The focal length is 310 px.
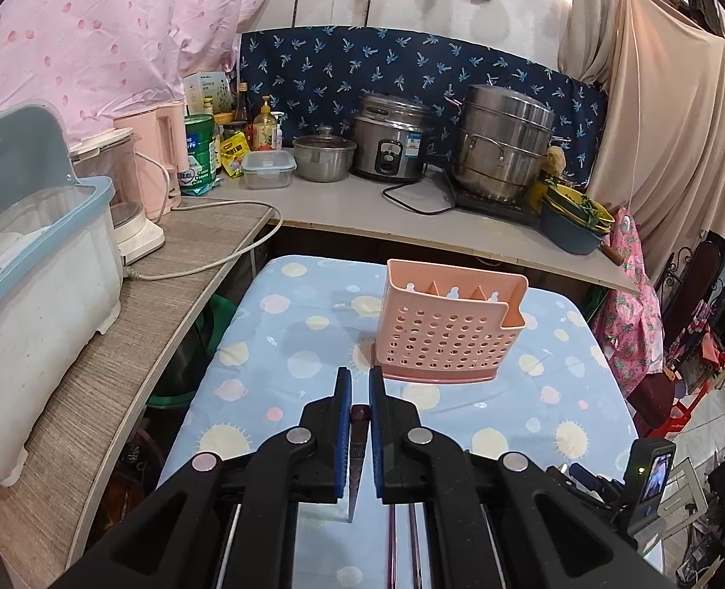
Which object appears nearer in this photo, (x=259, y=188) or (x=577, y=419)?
(x=577, y=419)

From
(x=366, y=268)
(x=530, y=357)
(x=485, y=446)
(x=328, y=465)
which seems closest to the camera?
(x=328, y=465)

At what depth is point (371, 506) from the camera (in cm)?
26.5

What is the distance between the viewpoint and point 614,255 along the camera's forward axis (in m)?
0.761

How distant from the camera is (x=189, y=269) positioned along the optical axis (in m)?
0.429

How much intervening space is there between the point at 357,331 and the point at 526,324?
0.317m

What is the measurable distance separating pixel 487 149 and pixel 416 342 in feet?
2.041

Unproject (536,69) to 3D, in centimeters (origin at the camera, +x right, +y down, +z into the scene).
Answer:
(64.9, -83.3, 77.6)

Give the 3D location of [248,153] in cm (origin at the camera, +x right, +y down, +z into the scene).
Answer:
(-33.9, -41.9, 80.7)

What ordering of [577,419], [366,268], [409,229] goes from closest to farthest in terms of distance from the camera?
[577,419]
[366,268]
[409,229]

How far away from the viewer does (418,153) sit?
2.799ft

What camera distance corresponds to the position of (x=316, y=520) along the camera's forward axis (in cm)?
24.6

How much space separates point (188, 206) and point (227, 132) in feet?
1.262

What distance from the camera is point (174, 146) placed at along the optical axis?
0.478 metres

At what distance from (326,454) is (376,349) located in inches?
13.03

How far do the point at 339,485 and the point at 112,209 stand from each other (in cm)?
65.9

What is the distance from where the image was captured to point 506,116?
63.5cm

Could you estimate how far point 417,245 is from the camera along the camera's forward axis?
2.224 ft

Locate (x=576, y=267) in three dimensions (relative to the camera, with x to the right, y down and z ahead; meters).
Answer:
(0.570, -0.072, 0.677)

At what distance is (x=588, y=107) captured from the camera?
785 mm

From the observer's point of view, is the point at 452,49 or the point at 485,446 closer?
the point at 485,446

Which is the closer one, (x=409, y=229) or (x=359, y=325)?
(x=359, y=325)

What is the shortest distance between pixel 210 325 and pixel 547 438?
0.712m
